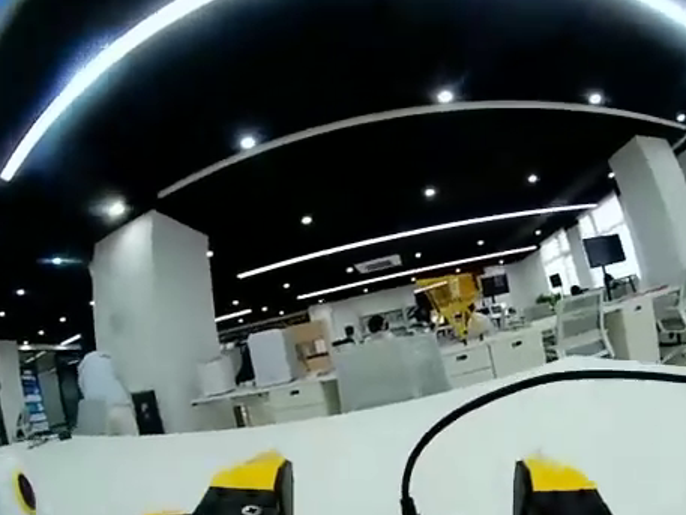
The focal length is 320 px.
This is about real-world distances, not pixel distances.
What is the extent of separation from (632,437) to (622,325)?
2428mm

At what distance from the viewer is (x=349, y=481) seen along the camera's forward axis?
345mm

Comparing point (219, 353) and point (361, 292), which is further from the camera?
point (361, 292)

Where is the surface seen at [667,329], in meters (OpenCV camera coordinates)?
(2.822, 0.497, 1.643)

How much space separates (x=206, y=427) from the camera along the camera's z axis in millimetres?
2591

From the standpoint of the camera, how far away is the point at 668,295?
1.692 m

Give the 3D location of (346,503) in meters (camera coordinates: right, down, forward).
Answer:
(-0.009, 0.274, 0.281)

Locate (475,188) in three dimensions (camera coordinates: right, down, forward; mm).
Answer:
(1919, -1093, 4404)

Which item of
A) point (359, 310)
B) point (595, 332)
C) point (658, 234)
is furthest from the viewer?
point (359, 310)

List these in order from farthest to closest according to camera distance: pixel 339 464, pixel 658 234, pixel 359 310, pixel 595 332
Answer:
pixel 359 310, pixel 658 234, pixel 595 332, pixel 339 464

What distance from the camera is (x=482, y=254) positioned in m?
5.045

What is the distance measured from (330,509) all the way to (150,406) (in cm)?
268.1

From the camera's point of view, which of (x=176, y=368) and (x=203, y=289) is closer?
(x=176, y=368)

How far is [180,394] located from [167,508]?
2.643 m

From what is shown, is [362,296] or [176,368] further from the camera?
[362,296]

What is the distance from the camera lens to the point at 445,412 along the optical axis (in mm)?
567

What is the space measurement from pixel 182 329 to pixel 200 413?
32.83 inches

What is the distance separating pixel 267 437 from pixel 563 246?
6018mm

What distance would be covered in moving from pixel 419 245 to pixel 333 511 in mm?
5050

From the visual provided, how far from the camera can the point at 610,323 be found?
1.886m

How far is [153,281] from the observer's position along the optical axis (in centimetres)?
260.1

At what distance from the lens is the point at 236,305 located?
554.8 centimetres

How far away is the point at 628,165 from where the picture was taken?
8.734ft
